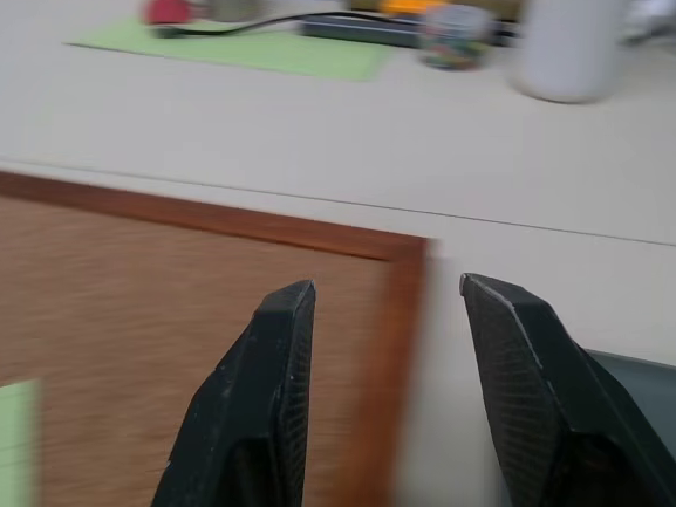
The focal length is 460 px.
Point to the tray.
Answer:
(669, 413)

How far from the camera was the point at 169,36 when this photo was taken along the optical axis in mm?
452

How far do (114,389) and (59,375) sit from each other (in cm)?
2.2

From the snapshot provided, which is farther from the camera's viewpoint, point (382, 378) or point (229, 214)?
point (229, 214)

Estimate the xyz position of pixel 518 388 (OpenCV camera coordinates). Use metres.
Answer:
(0.027, 0.020, 0.070)

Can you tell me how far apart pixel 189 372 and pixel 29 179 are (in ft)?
0.544

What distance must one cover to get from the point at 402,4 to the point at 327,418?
0.472 metres

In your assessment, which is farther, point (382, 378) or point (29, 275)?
point (29, 275)

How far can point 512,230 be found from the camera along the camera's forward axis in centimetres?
23.8

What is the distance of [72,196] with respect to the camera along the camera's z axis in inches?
9.48

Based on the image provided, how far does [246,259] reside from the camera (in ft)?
0.686

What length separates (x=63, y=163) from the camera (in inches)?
10.71

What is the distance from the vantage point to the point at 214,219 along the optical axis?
0.227 meters

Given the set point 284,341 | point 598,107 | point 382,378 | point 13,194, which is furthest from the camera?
point 598,107

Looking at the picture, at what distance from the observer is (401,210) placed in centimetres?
24.7

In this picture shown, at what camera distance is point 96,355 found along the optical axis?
170 millimetres

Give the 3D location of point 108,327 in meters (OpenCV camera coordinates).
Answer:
(-0.088, 0.028, 0.180)

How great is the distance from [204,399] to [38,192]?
0.767 ft
